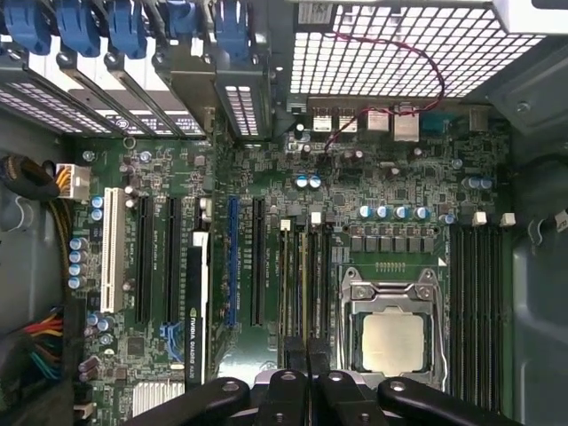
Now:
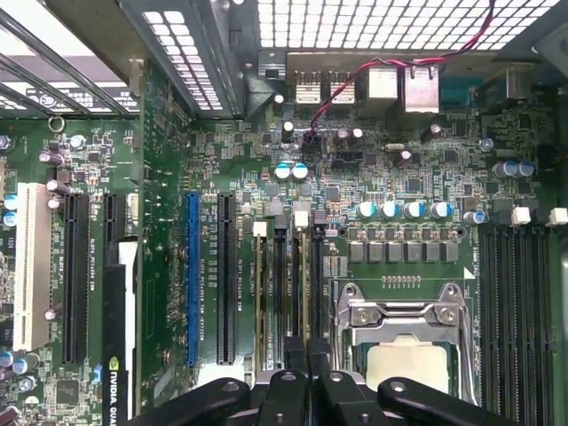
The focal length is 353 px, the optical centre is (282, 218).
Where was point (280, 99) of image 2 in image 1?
[301, 128]
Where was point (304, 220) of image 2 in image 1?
[318, 219]
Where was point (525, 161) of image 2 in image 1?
[487, 176]
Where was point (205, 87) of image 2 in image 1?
[250, 122]
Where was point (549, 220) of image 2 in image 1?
[501, 222]
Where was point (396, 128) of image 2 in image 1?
[388, 149]
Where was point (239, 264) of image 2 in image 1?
[267, 252]
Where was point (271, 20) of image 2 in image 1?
[299, 79]
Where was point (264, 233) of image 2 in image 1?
[288, 228]
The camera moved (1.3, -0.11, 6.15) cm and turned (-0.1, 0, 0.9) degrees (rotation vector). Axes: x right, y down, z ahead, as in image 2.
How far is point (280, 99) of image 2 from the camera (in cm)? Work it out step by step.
Same point in image 1: (301, 128)
Lens distortion: small
Without the rotation = (301, 128) rotated by (0.1, 0, -0.9) degrees = (300, 127)
Disparity in y = 127 - 99 = 28 px
Pixels from centre = 127 - 218 = -91 px
Depth = (focal length * move down - pixels from centre * move ahead) / disparity = (353 * (-0.11) - (-91) * 6.15) / 28 = (-38.83 - (-559.65)) / 28 = 520.82 / 28 = 18.6 cm
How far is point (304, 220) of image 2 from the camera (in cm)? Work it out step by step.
Same point in image 1: (318, 219)
Lens distortion: small
Without the rotation = (318, 219) rotated by (0.1, 0, -0.9) degrees = (318, 218)
Disparity in x = 318 - 304 = 14 px
Pixels from centre = 318 - 282 = 36 px
Depth = (focal length * move right - pixels from centre * move ahead) / disparity = (353 * 1.3 - 36 * 6.15) / 14 = (458.9 - 221.4) / 14 = 237.5 / 14 = 17.0 cm
